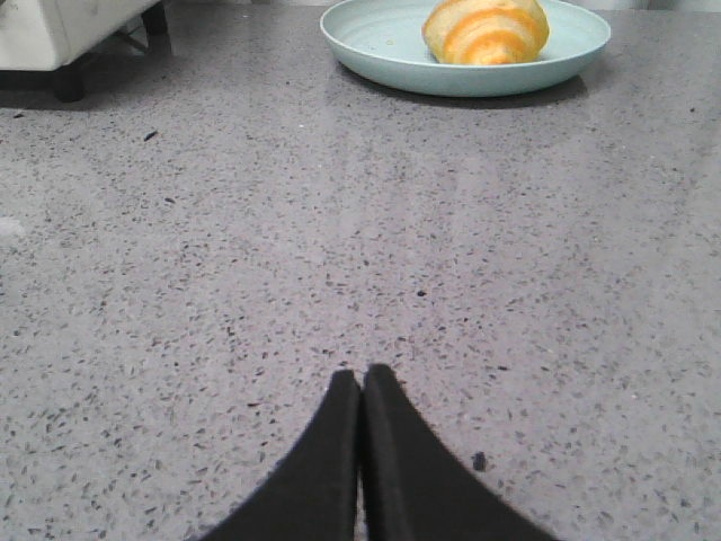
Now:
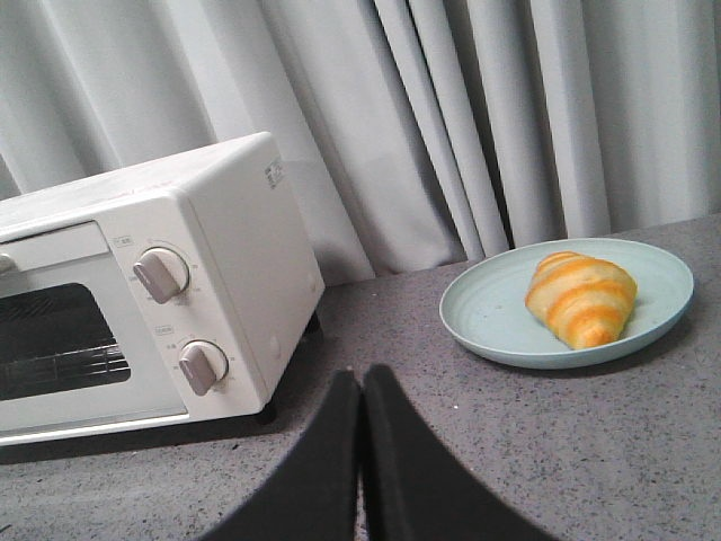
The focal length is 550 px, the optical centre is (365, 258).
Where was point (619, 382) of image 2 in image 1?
[506, 116]
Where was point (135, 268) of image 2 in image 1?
out of view
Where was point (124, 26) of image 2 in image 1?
out of view
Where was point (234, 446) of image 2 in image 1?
[17, 116]
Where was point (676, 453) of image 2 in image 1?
[553, 175]
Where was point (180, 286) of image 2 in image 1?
out of view
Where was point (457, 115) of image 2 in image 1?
out of view
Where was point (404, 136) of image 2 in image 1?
out of view
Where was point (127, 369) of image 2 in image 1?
out of view
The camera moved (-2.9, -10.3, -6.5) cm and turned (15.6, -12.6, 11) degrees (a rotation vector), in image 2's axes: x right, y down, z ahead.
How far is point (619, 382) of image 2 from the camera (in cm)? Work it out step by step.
Same point in image 1: (506, 116)
Lens distortion: small
Without the rotation = (506, 116) rotated by (-15.6, 12.6, -11) degrees = (619, 227)
Disparity in y = 227 − 382 = -155 px
Pixels from centre = 227 − 258 = -31 px
Depth = (focal length × move down − pixels from centre × move ahead) ÷ disparity = (550 × (-10.3) − (-31) × (-6.5)) ÷ (-155) = (-5665 − 201.5) ÷ (-155) = -5866.5 ÷ (-155) = 37.8 cm
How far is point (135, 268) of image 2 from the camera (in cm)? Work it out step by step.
Same point in image 1: out of view, so can't triangulate
Estimated depth ≈ 37.0 cm
